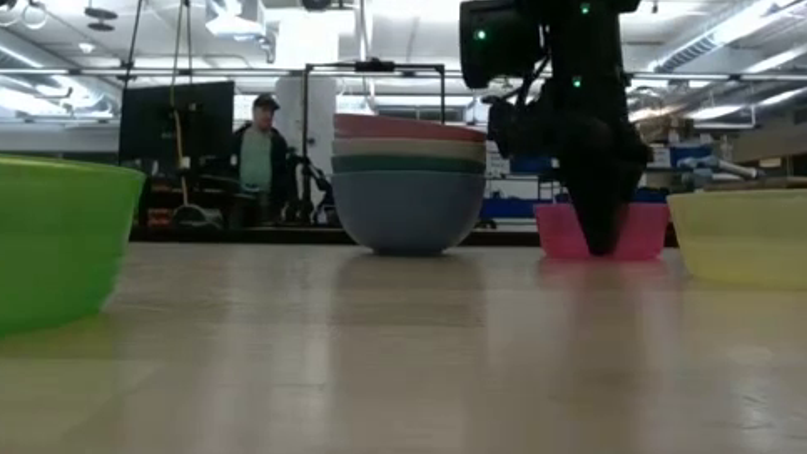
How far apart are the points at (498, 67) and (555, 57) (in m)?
0.046
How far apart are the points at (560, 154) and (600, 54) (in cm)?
11.1
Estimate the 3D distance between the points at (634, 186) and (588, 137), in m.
0.117
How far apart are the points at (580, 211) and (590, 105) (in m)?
0.083
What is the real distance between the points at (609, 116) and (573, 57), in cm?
5.4
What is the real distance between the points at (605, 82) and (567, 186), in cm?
8.6
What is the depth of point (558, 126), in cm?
37.3
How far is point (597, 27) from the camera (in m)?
0.432
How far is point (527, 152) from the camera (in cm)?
38.6
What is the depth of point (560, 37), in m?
0.445
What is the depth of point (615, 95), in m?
0.428
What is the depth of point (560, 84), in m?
0.444
